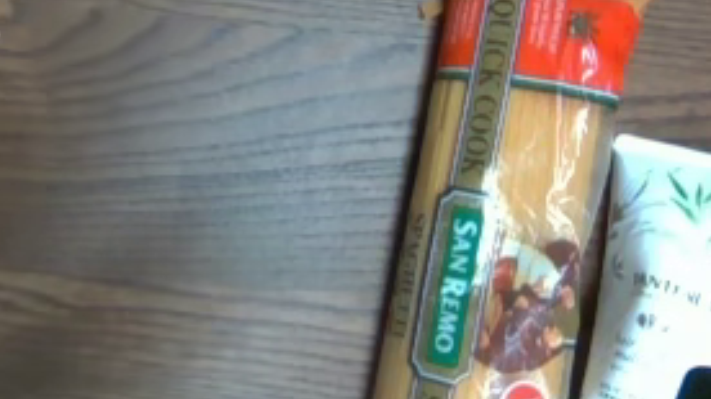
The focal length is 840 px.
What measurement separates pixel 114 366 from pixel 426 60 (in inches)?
7.90

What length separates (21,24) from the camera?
14.01 inches

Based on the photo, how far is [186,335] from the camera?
376 mm

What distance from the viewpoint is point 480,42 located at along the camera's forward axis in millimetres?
376

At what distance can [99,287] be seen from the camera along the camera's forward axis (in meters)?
0.366

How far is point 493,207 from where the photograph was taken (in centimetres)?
36.7

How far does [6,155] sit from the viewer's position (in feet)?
1.166

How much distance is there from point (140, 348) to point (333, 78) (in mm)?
151

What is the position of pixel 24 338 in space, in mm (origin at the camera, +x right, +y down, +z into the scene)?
(-147, 62, 359)

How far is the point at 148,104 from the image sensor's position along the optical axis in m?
0.370

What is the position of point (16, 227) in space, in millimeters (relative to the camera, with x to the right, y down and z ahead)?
(-151, 13, 357)

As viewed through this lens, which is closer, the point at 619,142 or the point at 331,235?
the point at 331,235

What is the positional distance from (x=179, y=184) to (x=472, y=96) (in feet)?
0.444

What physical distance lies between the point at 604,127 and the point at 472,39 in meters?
0.067

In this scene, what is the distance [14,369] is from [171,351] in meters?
0.070

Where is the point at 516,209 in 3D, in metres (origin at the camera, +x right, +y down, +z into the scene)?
(0.065, 0.003, 0.367)

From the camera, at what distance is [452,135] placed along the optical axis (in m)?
0.376

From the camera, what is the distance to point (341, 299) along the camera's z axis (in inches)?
15.45

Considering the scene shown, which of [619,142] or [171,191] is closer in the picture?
[171,191]

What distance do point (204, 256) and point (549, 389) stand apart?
15.5 centimetres
